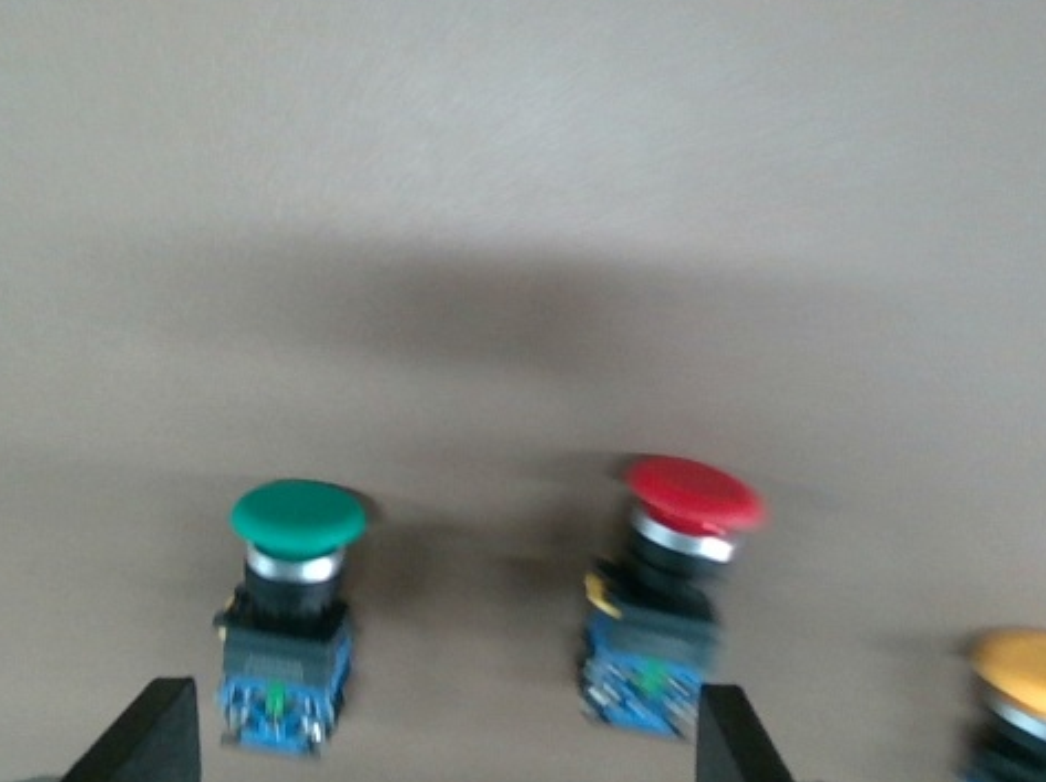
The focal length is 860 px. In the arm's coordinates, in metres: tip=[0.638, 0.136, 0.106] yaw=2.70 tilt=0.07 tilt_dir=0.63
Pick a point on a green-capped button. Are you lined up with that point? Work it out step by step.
Green-capped button: pixel (288, 518)
Going straight down, the gripper lands at: (486, 520)
Offset right in the picture ≈ -0.056 m
Offset up in the picture ≈ 0.009 m
Picture right, in the arm's axes = (cos(yaw), sin(yaw)) = (cos(2.70), sin(2.70)) = (-0.904, 0.427)
Picture up, in the arm's axes = (-sin(yaw), cos(yaw)) = (-0.427, -0.904)
Move = offset right × picture right + offset up × picture up = -0.056 × (-0.904, 0.427) + 0.009 × (-0.427, -0.904) = (0.047, -0.032) m
New position = tip + move = (0.638, 0.136) + (0.047, -0.032) = (0.685, 0.104) m
Distance to move = √(0.047² + (-0.032)²) = 0.057 m
Lined up (within 0.02 m)? 0.057 ≥ 0.02, so no
